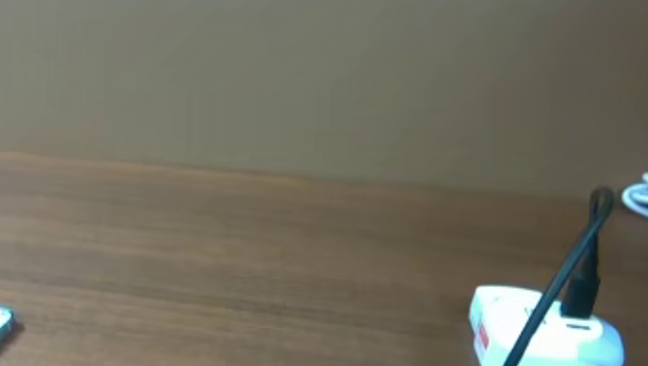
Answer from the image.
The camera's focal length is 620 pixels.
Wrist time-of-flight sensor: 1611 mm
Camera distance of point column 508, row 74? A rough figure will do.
It's about 61 cm away.
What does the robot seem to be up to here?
It may be plugging in or unplugging a cable, though a single photo can't confirm that.
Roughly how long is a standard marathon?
About 42.2 kilometres
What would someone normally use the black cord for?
A cord like that normally carries power or data to a device.
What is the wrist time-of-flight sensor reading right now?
1611 mm
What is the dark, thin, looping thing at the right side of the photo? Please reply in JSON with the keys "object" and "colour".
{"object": "cable", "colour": "black"}
